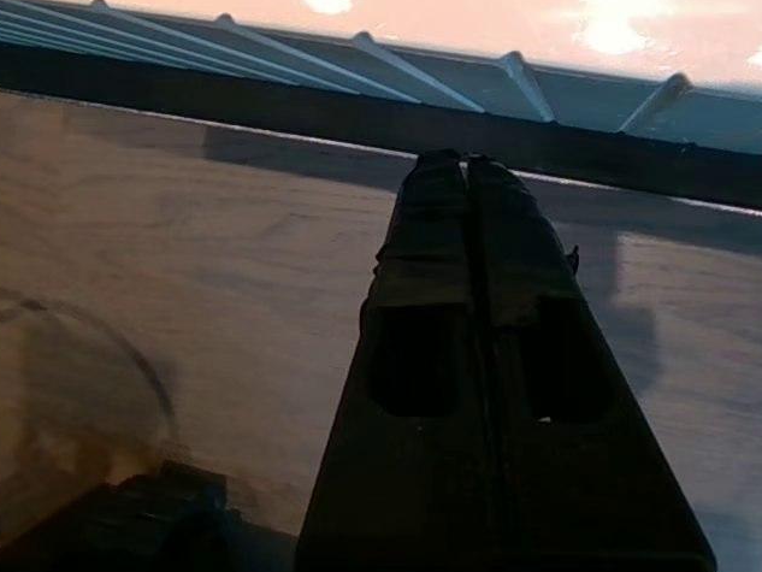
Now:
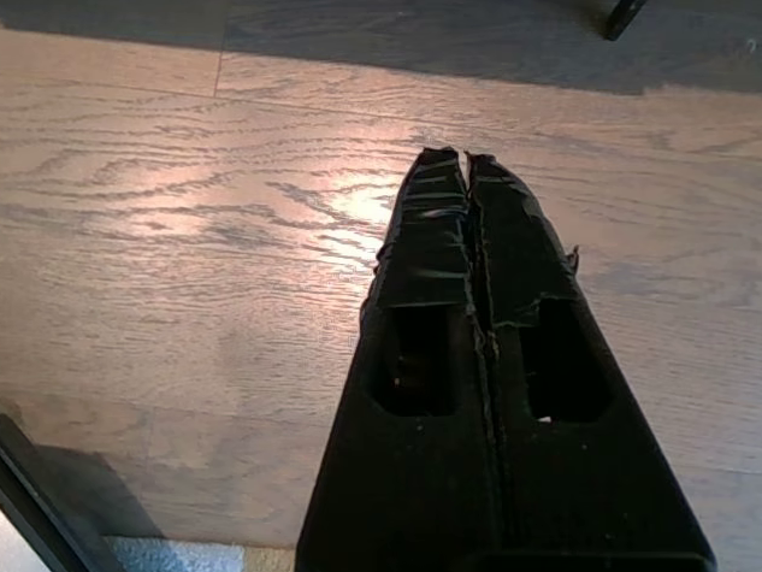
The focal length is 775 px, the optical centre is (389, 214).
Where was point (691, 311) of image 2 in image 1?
out of view
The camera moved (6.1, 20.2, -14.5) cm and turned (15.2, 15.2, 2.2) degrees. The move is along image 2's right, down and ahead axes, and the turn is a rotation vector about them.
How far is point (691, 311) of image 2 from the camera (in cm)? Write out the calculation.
Match in image 1: out of view, so can't triangulate
Depth by eye ≈ 63.2 cm
